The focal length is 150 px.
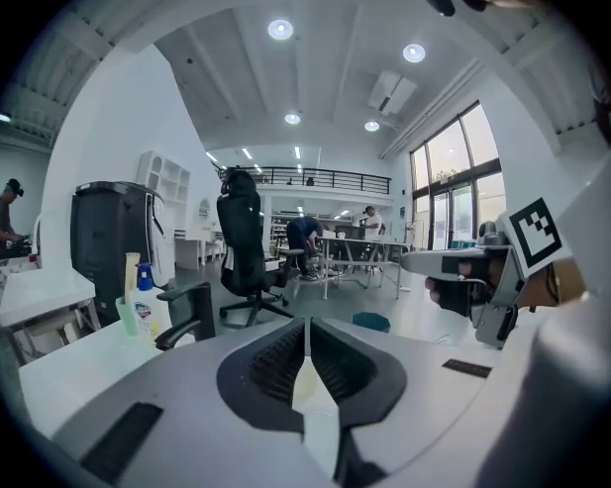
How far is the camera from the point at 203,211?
10.143 feet

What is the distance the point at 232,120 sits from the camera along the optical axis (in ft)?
17.066

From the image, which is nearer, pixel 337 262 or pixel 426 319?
pixel 426 319

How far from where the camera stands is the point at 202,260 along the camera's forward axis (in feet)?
8.993

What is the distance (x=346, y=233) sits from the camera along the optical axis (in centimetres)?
234.9

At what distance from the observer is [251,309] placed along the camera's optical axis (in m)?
1.329

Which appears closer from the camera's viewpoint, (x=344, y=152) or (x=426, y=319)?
(x=426, y=319)

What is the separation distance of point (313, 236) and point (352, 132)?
5.807 metres

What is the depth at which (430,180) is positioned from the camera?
368.3 centimetres

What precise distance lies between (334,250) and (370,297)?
88.5 centimetres

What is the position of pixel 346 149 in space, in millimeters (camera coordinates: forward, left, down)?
(5706, -1749, -4075)

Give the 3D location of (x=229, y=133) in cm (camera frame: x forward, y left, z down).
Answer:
(543.8, 347.4, -504.7)

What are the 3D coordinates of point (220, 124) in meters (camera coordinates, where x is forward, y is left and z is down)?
(5.271, 3.964, -5.568)

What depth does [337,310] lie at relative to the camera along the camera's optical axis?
146.4 centimetres

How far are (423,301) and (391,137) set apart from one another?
661.2 centimetres

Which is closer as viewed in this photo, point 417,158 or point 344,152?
point 417,158

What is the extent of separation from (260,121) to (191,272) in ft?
21.735

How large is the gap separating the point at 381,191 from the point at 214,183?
622.3cm

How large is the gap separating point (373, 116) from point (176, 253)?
7.409 m

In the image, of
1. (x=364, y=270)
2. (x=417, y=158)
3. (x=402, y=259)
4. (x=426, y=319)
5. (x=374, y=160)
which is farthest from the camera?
(x=374, y=160)

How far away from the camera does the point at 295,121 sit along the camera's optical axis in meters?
4.247

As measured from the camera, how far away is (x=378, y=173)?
5746 millimetres

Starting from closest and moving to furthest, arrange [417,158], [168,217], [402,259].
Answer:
[402,259]
[168,217]
[417,158]
